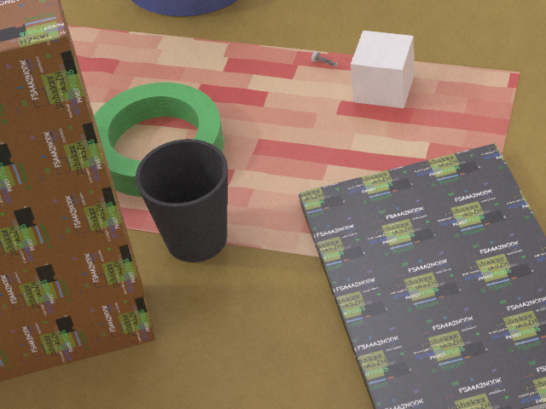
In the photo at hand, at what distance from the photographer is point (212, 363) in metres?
0.888

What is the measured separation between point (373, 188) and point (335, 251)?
0.227 feet

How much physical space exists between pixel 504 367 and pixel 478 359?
0.062ft

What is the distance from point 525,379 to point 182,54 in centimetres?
45.5

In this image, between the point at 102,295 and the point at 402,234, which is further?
the point at 402,234

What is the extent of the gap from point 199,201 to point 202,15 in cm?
31.6

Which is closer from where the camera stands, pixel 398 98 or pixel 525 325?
pixel 525 325

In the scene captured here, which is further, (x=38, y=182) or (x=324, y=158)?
(x=324, y=158)

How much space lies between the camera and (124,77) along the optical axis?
1106 millimetres

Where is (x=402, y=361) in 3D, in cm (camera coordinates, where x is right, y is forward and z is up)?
(8.9, 85.7, -10.8)

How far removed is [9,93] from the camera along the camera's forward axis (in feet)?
2.340

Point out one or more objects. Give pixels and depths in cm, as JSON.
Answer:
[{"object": "block", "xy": [383, 69], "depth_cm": 101.6}]

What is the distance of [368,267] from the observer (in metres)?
0.916

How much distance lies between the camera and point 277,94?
1.071 metres

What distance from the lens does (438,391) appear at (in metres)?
0.838

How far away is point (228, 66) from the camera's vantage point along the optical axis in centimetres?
110.2

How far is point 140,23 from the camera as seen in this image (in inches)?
45.55

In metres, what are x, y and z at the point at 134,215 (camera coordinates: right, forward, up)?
(-0.111, 0.992, -0.009)
